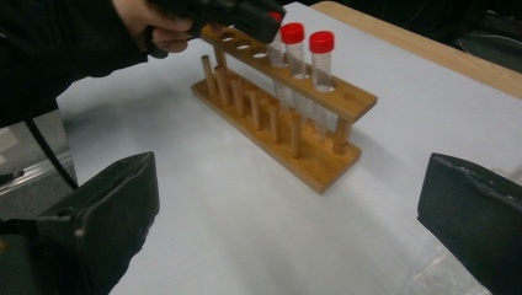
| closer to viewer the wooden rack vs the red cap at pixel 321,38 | The red cap |
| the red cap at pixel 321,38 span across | 0.7 inches |
